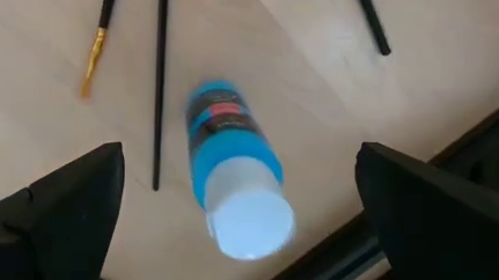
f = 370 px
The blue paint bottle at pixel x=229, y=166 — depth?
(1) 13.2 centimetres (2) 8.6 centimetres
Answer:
(1)
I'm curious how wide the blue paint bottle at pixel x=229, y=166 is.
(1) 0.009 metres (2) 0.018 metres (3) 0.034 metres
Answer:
(3)
